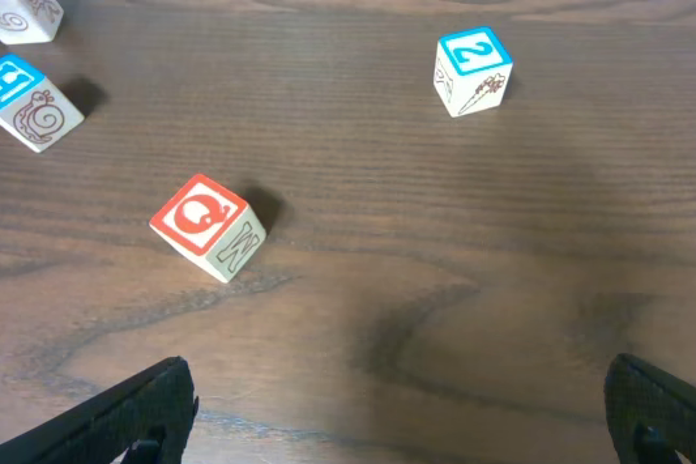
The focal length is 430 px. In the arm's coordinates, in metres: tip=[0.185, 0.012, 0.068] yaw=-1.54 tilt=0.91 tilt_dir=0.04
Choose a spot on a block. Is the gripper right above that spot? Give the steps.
Block: at (473, 63)
Going straight down, the gripper lands at: (394, 418)
Offset right in the picture ≈ 0.037 m
Offset up in the picture ≈ 0.159 m
Picture right, in the arm's axes = (cos(yaw), sin(yaw)) = (cos(-1.54), sin(-1.54)) = (0.031, -1.000)
Picture up, in the arm's axes = (-sin(yaw), cos(yaw)) = (1.000, 0.031)
Move = offset right × picture right + offset up × picture up = 0.037 × (0.031, -1.000) + 0.159 × (1.000, 0.031) = (0.160, -0.032) m
Goal = tip + move = (0.185, 0.012) + (0.160, -0.032) = (0.345, -0.020) m
Distance to move = √(0.160² + (-0.032)²) = 0.163 m
Lined up (within 0.02 m)? 0.163 ≥ 0.02, so no
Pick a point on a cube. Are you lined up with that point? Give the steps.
Cube: at (24, 102)
Going straight down, the gripper lands at: (394, 418)
Offset right in the picture ≈ -0.182 m
Offset up in the picture ≈ 0.136 m
Picture right, in the arm's axes = (cos(yaw), sin(yaw)) = (cos(-1.54), sin(-1.54)) = (0.031, -1.000)
Picture up, in the arm's axes = (-sin(yaw), cos(yaw)) = (1.000, 0.031)
Move = offset right × picture right + offset up × picture up = -0.182 × (0.031, -1.000) + 0.136 × (1.000, 0.031) = (0.130, 0.186) m
Goal = tip + move = (0.185, 0.012) + (0.130, 0.186) = (0.315, 0.198) m
Distance to move = √(0.130² + 0.186²) = 0.227 m
Lined up (within 0.02 m)? 0.227 ≥ 0.02, so no
